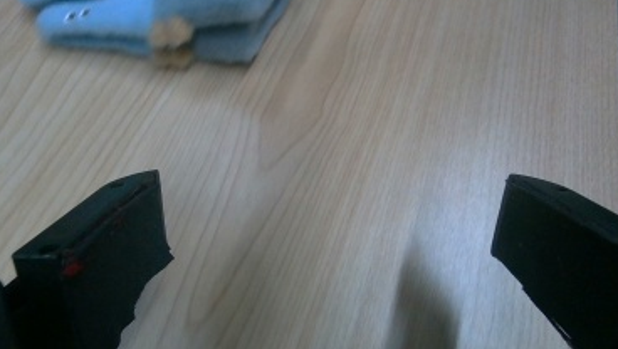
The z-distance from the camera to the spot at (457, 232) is 12.4 cm.
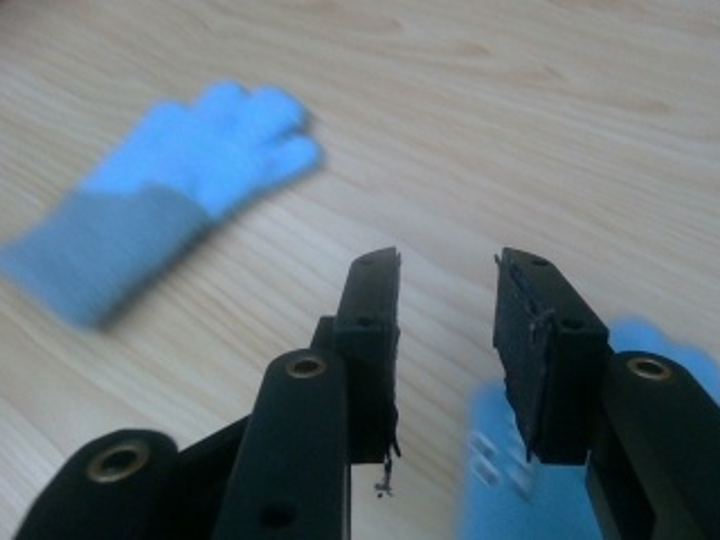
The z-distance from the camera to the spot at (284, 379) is 7.0 cm.
